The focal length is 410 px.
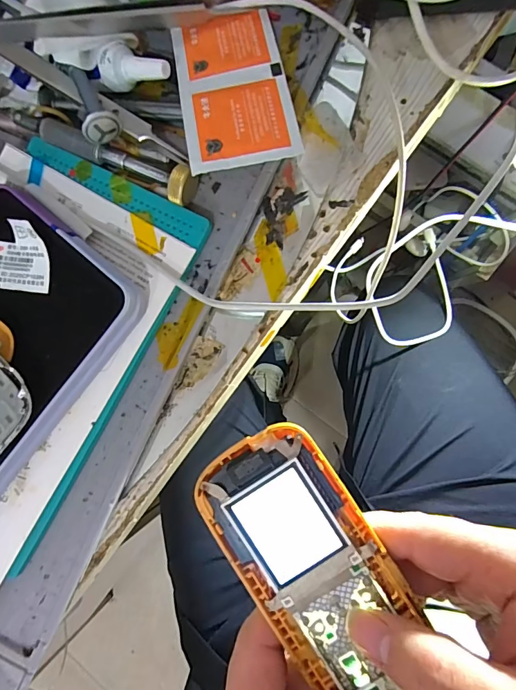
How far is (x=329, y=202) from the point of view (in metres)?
0.20

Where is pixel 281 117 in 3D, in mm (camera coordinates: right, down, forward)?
(10, -103, 185)

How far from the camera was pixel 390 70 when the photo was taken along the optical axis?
0.670 feet

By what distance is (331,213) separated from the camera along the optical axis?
7.95 inches

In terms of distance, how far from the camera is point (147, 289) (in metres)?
0.20

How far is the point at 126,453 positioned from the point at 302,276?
0.12 metres

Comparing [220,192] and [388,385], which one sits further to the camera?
[388,385]

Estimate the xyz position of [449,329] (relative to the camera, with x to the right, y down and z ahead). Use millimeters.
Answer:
(204, -17, 438)

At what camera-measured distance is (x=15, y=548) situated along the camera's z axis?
7.49 inches

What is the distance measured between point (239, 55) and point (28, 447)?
21.2 centimetres

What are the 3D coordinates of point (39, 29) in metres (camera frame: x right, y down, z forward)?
(-0.102, -0.146, 0.189)

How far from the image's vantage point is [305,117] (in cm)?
20.2

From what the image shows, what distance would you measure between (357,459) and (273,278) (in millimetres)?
308

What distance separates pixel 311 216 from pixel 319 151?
0.03 m

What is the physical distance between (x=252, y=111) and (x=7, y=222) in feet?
0.42

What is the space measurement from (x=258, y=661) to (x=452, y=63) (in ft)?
0.92

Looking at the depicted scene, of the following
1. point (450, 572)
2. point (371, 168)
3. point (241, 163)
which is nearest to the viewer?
point (450, 572)

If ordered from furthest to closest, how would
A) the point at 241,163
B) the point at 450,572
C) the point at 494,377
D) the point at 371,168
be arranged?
1. the point at 494,377
2. the point at 371,168
3. the point at 241,163
4. the point at 450,572

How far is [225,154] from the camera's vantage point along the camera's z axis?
0.18 meters

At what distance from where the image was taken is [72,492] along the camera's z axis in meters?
0.20

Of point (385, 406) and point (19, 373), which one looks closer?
point (19, 373)

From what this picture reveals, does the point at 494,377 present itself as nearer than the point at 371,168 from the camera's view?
No

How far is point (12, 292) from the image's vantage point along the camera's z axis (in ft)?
0.65
